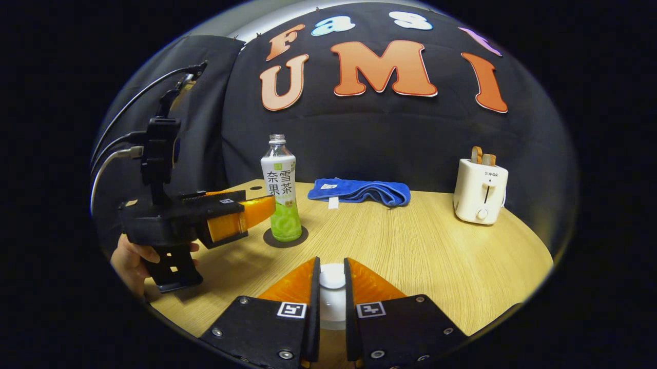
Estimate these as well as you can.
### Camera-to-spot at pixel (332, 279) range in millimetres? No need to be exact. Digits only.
117

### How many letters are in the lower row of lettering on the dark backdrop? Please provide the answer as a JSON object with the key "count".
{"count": 3}

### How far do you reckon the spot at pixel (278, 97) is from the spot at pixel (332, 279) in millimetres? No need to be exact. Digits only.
823

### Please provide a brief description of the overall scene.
The photograph shows a light wooden table bearing a bottle with a green and white label, a folded blue cloth, and a white toaster with bread in it. A black and orange gripper is visible at the lower edge, and a similar hand-held device is near the bottle on the left. Colourful letters are mounted on the dark backdrop behind the table.

